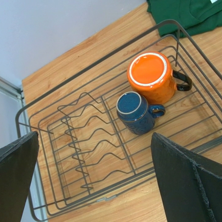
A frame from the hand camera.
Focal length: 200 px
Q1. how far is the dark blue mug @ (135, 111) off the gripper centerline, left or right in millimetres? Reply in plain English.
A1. Estimate: 72 millimetres to the right.

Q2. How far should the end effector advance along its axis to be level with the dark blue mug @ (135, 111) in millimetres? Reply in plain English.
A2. 154 millimetres along the approach axis.

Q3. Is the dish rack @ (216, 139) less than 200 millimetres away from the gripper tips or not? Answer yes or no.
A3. no

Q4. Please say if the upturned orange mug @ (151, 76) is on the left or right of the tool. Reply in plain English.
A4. The upturned orange mug @ (151, 76)? right.

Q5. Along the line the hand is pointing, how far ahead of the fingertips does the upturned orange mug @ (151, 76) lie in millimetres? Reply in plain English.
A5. It's 208 millimetres.

